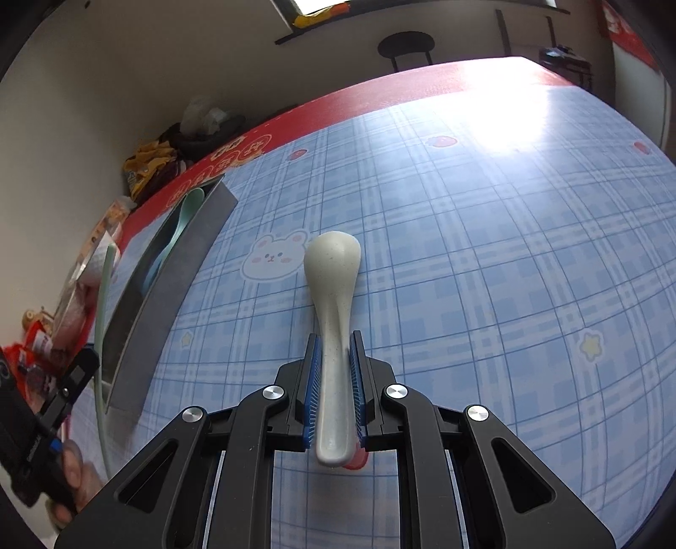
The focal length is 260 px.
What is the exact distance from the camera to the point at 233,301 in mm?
201

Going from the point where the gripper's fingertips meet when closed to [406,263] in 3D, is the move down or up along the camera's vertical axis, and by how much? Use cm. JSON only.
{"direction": "up", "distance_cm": 4.7}

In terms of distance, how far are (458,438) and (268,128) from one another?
55.0 centimetres

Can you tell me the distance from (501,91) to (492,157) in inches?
7.44

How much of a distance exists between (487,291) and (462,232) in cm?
4.5

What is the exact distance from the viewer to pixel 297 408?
0.246 ft

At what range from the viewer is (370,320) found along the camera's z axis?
144 mm

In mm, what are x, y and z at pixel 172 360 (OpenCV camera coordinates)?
(-146, 72, 196)

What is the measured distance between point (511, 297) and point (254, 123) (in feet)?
4.451

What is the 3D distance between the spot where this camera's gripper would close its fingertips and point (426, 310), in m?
0.053

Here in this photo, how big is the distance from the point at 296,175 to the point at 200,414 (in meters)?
0.261

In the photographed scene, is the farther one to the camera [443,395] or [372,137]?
[372,137]

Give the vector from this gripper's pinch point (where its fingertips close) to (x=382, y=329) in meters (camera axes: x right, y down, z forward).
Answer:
(0.026, -0.010, 0.009)

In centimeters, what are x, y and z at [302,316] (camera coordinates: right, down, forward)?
(-1.9, 2.2, 16.5)

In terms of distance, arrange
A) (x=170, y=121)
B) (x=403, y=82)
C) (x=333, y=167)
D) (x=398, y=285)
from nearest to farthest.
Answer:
(x=398, y=285) < (x=333, y=167) < (x=403, y=82) < (x=170, y=121)

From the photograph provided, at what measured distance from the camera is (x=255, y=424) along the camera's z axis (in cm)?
6.4

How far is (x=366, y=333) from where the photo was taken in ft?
0.461

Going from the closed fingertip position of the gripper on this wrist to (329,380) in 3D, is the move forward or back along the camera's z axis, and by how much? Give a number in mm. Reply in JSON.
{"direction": "back", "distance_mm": 24}

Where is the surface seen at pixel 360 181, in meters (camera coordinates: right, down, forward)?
(0.024, -0.088, 0.219)

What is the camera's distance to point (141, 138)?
0.896 metres

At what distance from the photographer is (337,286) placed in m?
0.138

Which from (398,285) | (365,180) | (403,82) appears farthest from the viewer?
(403,82)

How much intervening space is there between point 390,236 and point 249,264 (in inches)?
4.79

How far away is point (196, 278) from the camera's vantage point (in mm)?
247

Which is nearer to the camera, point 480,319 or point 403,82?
point 480,319

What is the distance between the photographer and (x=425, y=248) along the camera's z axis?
0.154 meters

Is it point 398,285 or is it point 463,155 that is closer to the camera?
point 398,285
